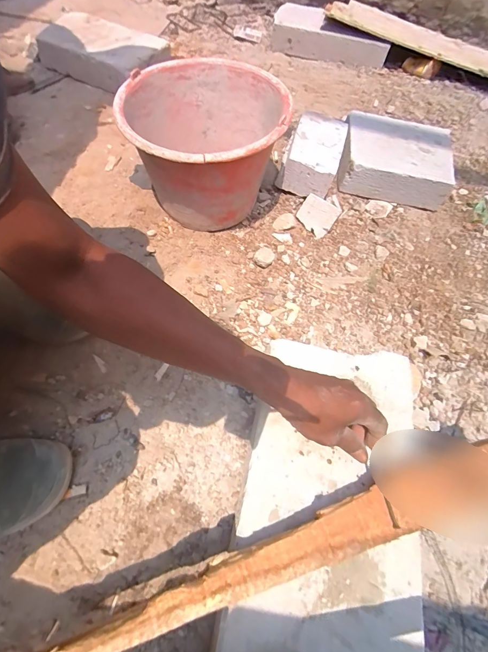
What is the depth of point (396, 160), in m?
0.688
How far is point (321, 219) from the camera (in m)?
0.654
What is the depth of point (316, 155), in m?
0.661
